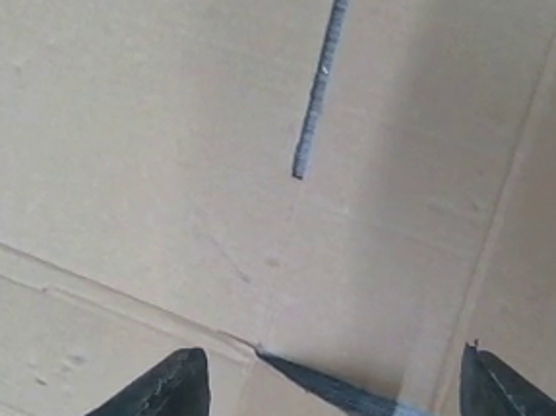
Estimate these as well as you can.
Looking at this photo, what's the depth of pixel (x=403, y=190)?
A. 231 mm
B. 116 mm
A. 231 mm
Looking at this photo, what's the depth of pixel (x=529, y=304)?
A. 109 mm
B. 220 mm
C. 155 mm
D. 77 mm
B. 220 mm
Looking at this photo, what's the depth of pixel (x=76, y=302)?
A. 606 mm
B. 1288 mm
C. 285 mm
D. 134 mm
C. 285 mm
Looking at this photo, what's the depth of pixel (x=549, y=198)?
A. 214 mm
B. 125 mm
A. 214 mm
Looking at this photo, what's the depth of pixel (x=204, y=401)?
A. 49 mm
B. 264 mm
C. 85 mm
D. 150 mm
D. 150 mm
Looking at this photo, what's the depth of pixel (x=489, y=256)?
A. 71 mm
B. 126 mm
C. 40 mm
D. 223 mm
D. 223 mm
